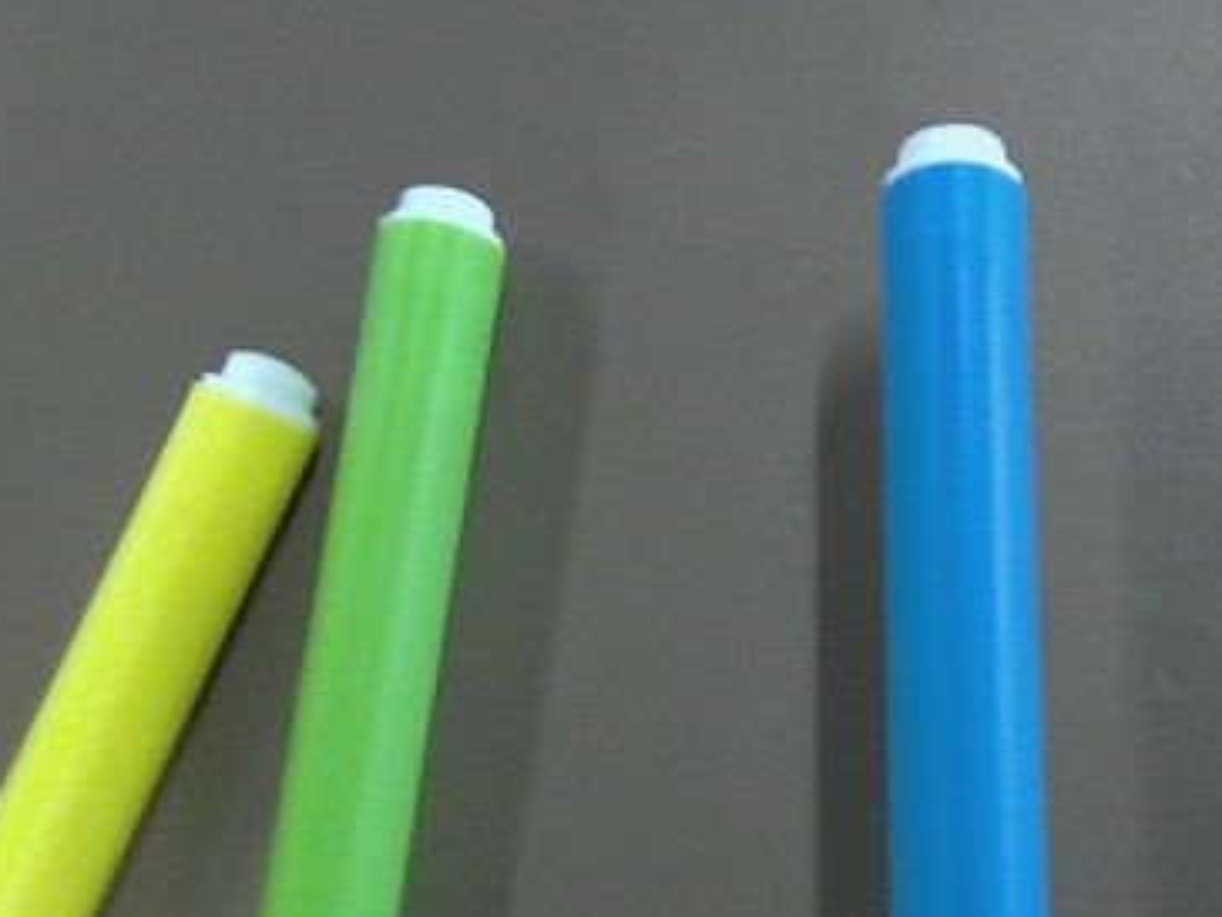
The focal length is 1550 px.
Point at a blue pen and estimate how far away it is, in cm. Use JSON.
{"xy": [961, 576], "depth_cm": 14.8}
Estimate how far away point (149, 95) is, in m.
0.209
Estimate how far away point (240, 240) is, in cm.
20.3
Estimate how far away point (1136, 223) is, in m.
0.196
